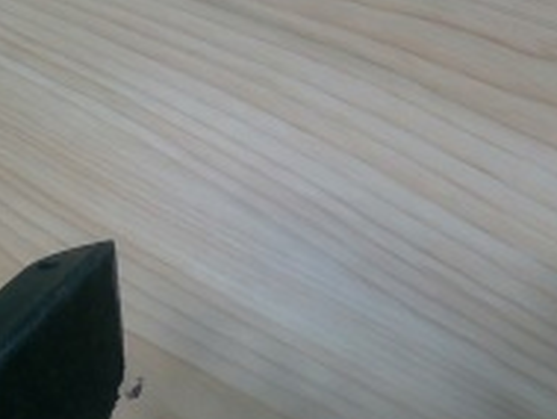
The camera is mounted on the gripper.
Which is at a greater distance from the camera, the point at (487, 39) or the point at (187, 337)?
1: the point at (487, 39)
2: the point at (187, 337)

1

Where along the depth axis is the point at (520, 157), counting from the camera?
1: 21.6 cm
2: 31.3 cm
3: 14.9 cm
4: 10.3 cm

3

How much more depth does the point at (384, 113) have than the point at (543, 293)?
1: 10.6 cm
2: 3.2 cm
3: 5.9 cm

2

